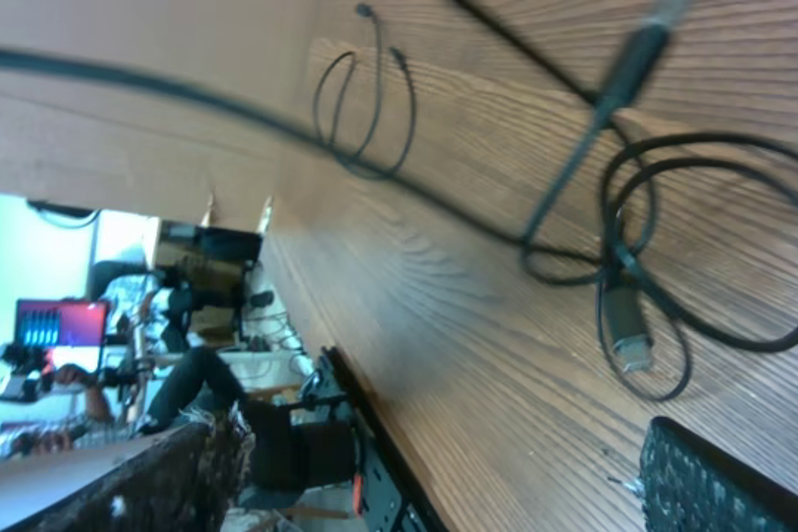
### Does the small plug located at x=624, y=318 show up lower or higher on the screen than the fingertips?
higher

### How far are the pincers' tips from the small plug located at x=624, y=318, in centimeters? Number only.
23.5

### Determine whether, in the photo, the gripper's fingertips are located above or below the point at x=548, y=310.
below

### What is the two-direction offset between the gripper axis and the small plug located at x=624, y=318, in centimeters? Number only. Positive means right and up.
(11.0, -8.6)

